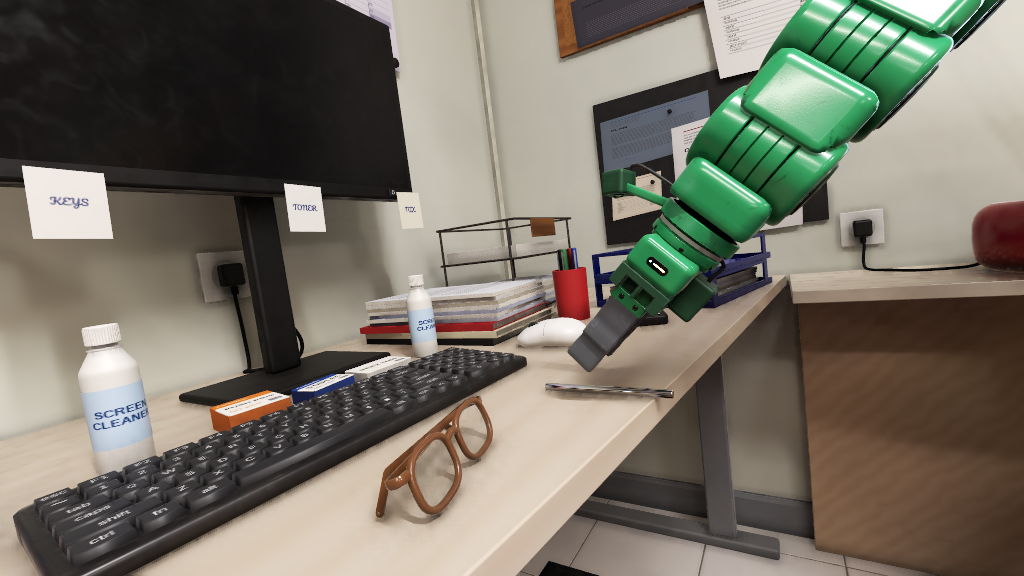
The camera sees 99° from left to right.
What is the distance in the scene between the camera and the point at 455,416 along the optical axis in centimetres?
32.2

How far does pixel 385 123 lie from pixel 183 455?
64.7 centimetres

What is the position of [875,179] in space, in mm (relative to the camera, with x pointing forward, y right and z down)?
(1046, 862, -257)

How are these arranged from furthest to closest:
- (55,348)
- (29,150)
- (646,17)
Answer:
(646,17) → (55,348) → (29,150)

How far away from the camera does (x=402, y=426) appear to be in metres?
0.404

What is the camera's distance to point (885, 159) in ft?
3.387

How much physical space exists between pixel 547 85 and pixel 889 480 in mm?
1422

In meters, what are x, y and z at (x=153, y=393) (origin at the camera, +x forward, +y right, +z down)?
(0.677, -0.550, 0.162)

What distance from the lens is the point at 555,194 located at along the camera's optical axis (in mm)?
1470

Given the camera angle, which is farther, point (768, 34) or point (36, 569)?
point (768, 34)

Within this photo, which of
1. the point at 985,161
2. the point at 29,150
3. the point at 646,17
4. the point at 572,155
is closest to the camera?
the point at 29,150

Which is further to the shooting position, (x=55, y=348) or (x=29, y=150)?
(x=55, y=348)

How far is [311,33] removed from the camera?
2.299 feet

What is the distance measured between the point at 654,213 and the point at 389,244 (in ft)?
2.502

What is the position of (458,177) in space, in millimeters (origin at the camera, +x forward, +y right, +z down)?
(1362, -165, -341)

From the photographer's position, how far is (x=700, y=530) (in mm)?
1252

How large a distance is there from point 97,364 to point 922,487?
1.522m

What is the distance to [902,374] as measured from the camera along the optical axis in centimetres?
102.3

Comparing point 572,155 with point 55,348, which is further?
point 572,155

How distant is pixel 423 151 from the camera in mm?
1233

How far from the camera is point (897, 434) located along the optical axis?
104.3 centimetres

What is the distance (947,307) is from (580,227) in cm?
90.3

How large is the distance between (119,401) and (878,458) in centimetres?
144.0
